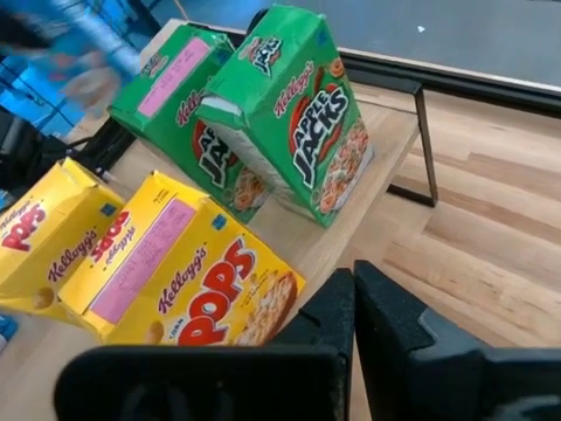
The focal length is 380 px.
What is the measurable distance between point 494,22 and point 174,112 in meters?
1.883

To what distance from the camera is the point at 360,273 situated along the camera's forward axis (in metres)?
0.092

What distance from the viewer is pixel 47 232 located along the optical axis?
200 millimetres

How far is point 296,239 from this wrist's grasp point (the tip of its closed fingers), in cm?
17.4

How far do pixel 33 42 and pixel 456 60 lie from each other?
5.340 feet

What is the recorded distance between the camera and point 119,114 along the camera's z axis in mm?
225

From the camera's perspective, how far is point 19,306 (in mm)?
202

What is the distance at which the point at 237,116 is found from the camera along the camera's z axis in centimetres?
18.0

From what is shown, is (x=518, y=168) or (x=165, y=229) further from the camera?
(x=518, y=168)

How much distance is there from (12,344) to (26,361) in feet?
0.160

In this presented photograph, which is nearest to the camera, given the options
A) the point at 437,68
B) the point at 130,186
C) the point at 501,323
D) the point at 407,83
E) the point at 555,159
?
the point at 407,83

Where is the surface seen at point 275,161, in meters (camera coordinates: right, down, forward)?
(-0.002, -0.026, 0.207)

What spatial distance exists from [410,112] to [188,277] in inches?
8.45

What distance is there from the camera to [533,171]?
37.5 cm

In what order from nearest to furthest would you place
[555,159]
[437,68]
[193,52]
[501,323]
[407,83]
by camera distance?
1. [193,52]
2. [407,83]
3. [501,323]
4. [555,159]
5. [437,68]

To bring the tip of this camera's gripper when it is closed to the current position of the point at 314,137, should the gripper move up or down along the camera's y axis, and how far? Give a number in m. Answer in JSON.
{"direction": "up", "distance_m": 0.062}

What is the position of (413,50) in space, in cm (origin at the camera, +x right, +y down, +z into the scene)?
(62.2, -74.7, 171.9)

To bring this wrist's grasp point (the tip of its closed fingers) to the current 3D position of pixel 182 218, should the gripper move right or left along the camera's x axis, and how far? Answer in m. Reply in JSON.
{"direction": "left", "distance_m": 0.062}

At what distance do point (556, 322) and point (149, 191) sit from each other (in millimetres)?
344

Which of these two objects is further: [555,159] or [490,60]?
[490,60]

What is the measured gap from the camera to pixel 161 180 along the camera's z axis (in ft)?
0.602

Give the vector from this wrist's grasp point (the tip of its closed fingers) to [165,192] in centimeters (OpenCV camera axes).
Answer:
(-7.1, -2.7, 6.6)

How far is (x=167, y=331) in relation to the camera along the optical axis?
17.7cm

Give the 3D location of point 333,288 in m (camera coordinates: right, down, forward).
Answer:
(0.012, 0.017, 0.083)

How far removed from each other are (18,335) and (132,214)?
1.765 ft

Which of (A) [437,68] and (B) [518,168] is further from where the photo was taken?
(A) [437,68]

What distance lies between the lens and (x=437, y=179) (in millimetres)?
418
